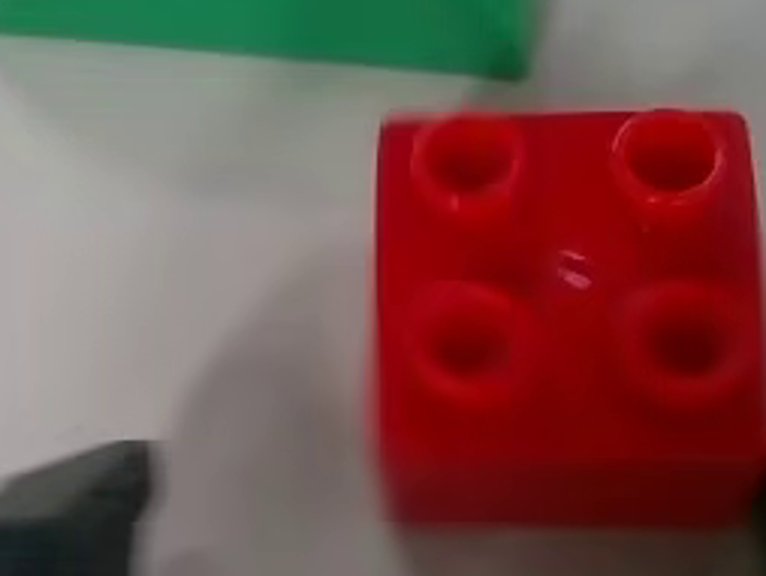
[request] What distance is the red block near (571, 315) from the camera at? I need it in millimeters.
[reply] It's about 91 millimetres away.
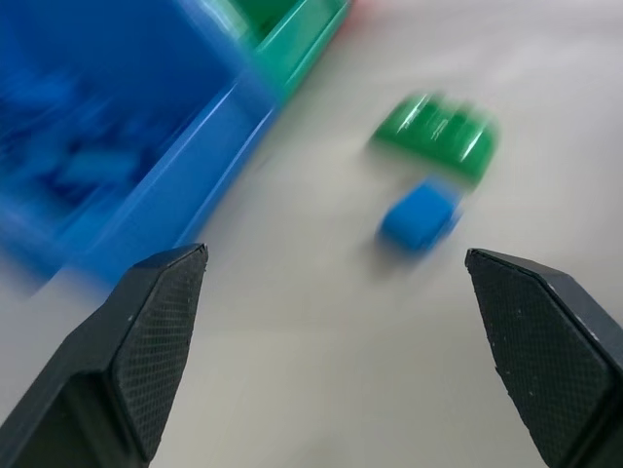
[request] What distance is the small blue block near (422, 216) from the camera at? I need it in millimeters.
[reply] It's about 167 millimetres away.
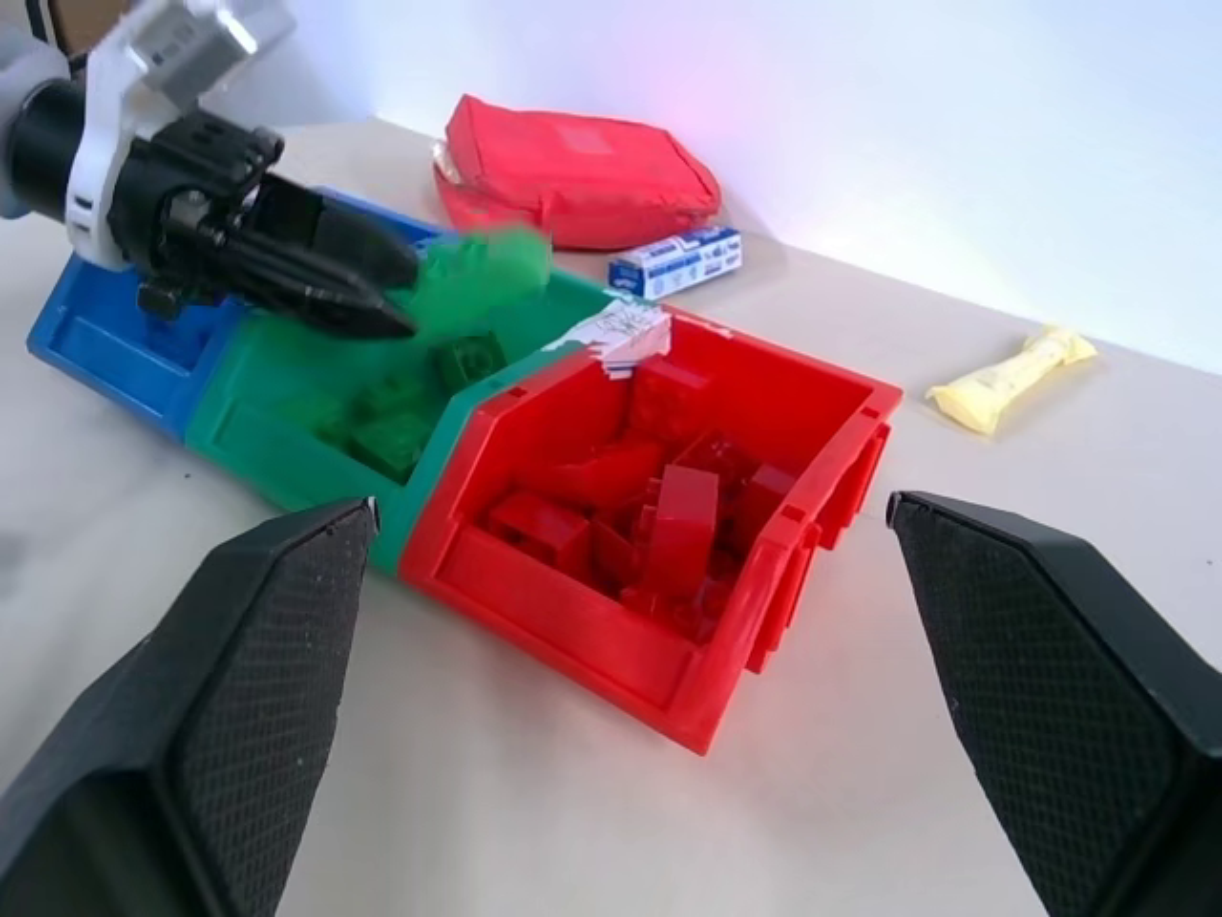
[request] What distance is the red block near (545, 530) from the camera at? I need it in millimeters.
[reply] It's about 259 millimetres away.
